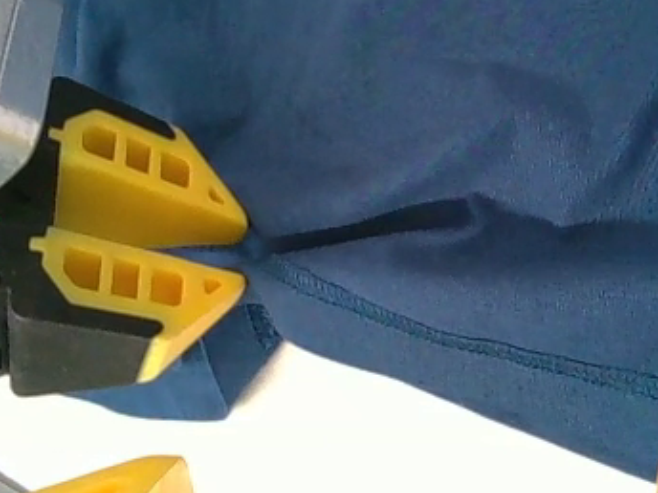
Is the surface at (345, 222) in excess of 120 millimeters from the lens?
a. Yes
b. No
a
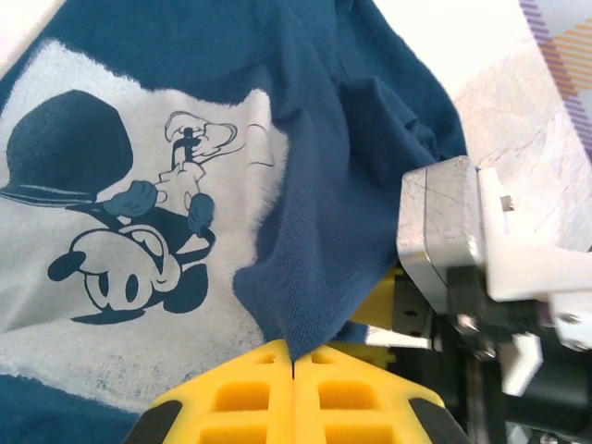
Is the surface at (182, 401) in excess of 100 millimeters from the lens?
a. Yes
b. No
b
